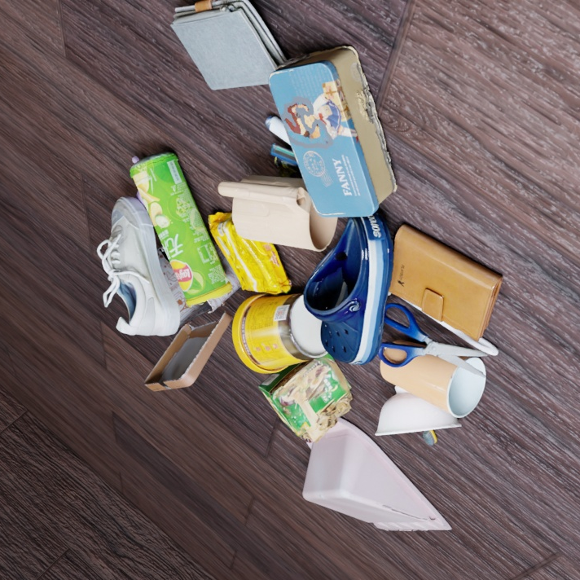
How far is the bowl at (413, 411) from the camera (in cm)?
102.3
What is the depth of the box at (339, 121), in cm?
79.1
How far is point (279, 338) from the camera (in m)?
1.020
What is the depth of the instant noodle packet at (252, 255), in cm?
107.1
